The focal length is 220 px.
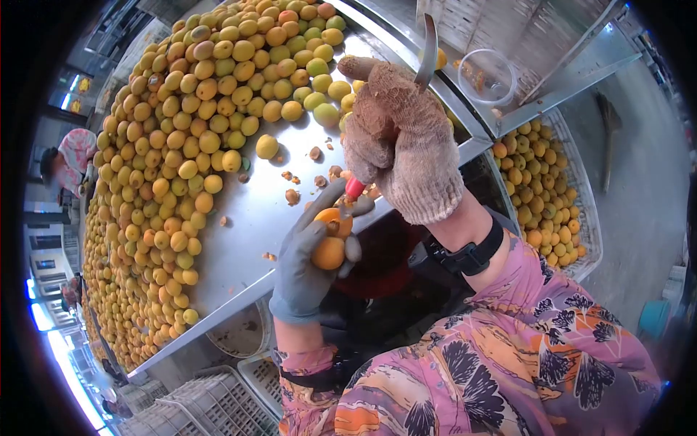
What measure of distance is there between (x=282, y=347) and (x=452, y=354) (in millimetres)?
209

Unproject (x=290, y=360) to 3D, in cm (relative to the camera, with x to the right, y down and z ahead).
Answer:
(-9.4, 17.3, 23.7)

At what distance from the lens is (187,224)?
375 millimetres

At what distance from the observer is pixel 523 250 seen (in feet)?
0.651

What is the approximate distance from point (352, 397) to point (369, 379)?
33 millimetres

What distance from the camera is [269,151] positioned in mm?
353

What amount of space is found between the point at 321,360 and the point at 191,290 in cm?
40.5

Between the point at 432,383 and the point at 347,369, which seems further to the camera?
the point at 347,369

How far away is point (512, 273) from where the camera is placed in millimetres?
193

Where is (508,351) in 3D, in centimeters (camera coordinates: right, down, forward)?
(14.0, 12.2, 15.8)

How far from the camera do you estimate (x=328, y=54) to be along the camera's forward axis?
0.346 meters

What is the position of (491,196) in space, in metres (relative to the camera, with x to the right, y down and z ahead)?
(0.336, -0.077, 0.521)

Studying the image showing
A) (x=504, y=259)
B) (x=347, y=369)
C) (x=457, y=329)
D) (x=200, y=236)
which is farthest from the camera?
(x=200, y=236)

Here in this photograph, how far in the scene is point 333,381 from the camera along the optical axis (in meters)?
0.271

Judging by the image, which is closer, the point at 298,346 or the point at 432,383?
the point at 432,383

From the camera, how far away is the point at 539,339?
5.62 inches

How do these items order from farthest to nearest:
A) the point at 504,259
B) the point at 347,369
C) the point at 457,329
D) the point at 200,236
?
the point at 200,236 > the point at 347,369 > the point at 457,329 > the point at 504,259

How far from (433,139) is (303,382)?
322mm

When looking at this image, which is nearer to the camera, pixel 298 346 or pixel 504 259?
pixel 504 259

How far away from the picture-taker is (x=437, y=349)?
22.5cm

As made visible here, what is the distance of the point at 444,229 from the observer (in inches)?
7.67

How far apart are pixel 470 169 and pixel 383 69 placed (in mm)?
577

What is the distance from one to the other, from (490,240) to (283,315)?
0.773ft
